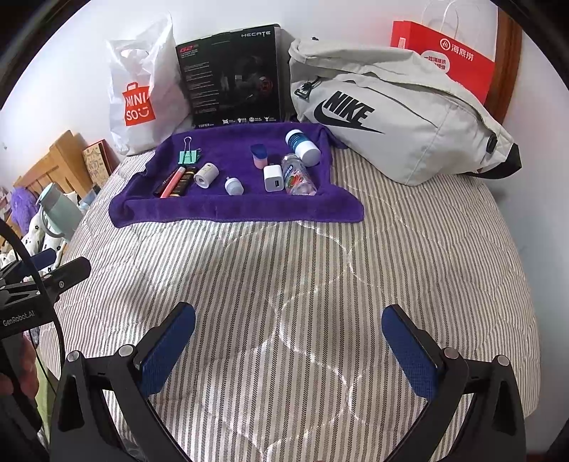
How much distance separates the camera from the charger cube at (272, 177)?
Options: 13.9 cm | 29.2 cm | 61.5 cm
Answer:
29.2 cm
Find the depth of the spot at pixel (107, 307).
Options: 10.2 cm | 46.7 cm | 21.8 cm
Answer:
21.8 cm
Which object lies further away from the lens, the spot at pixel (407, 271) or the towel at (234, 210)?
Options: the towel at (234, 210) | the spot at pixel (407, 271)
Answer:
the towel at (234, 210)
